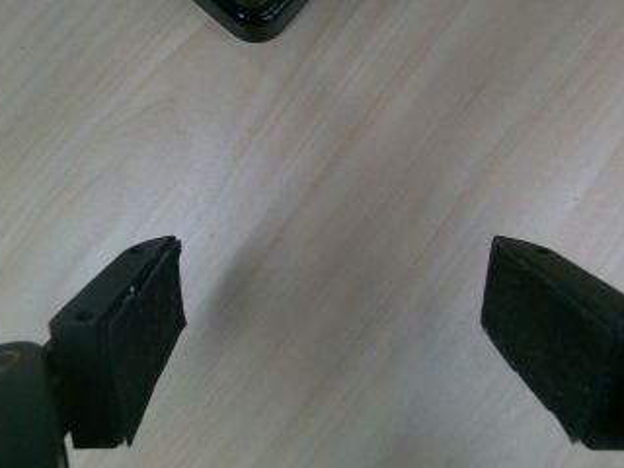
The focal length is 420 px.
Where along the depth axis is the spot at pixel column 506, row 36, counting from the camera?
0.169 m

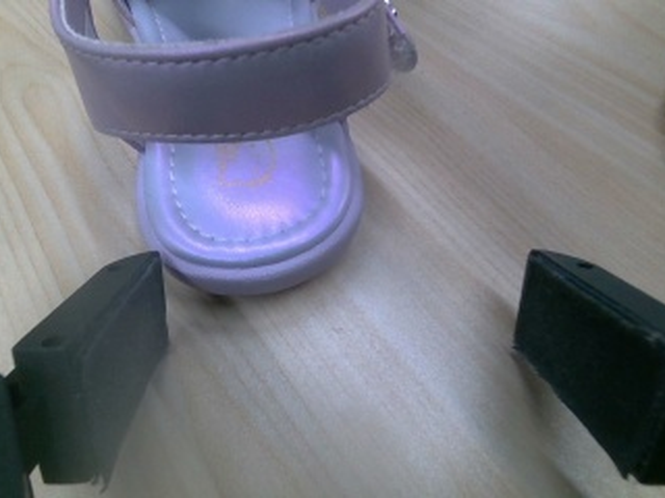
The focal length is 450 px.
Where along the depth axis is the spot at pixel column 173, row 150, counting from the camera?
0.106 m

